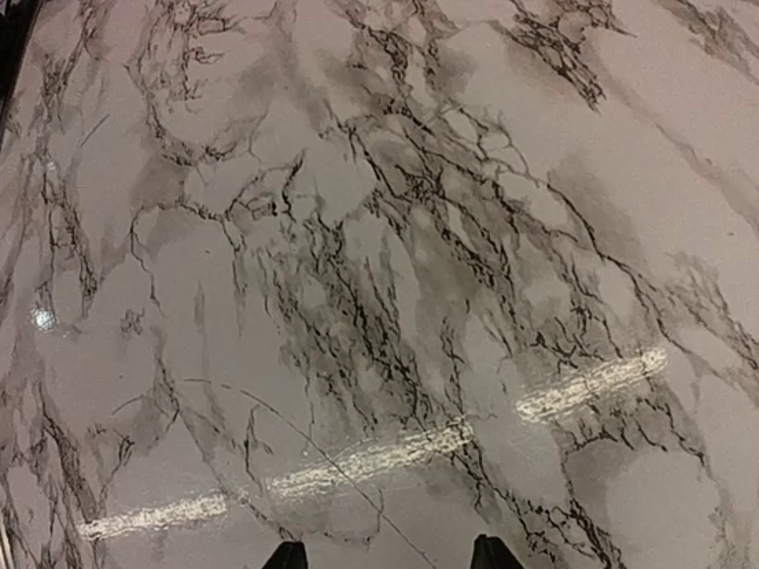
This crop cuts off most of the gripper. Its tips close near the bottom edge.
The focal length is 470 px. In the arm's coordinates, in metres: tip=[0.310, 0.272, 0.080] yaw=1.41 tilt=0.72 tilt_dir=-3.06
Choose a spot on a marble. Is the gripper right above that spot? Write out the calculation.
Marble: at (375, 280)
Going straight down, the gripper lands at: (430, 514)
Gap right in the picture ~ -0.020 m
Gap up in the picture ~ 0.089 m
Picture right, in the arm's axes = (cos(yaw), sin(yaw)) = (cos(1.41), sin(1.41)) = (0.160, 0.987)
Picture up, in the arm's axes = (-sin(yaw), cos(yaw)) = (-0.987, 0.160)
Move = gap right * picture right + gap up * picture up = -0.020 * (0.160, 0.987) + 0.089 * (-0.987, 0.160) = (-0.091, -0.006) m
Target = tip + move = (0.310, 0.272) + (-0.091, -0.006) = (0.219, 0.266) m
Length of the move = sqrt((-0.091)**2 + (-0.006)**2) = 0.091 m
Lined up (within 0.02 m)? 0.091 >= 0.02, so no
